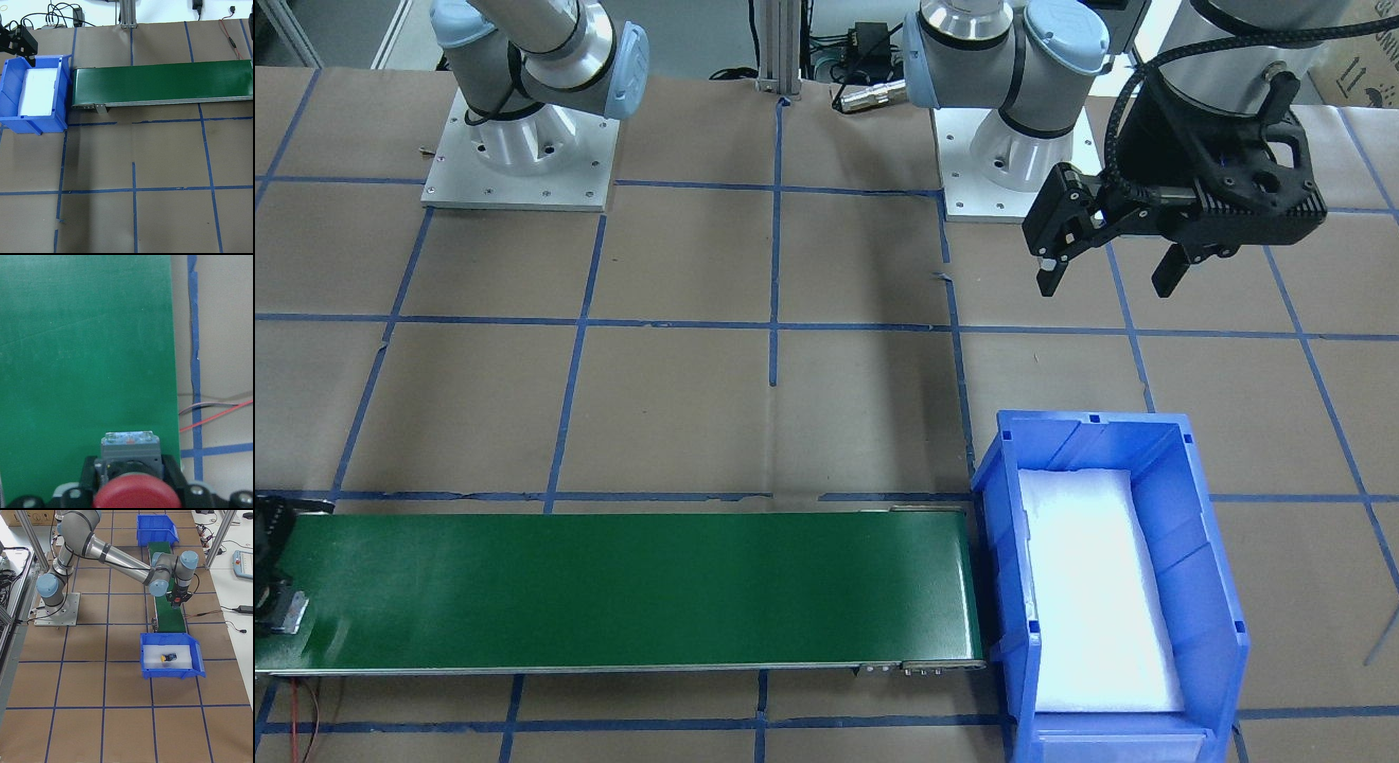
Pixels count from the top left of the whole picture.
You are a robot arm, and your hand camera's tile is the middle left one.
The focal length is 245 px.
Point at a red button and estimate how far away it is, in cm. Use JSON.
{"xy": [135, 495], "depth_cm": 11.3}
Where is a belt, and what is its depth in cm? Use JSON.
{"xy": [73, 360], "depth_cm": 18.8}
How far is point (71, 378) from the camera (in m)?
0.190
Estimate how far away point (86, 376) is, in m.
0.191
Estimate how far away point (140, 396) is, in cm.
19.3
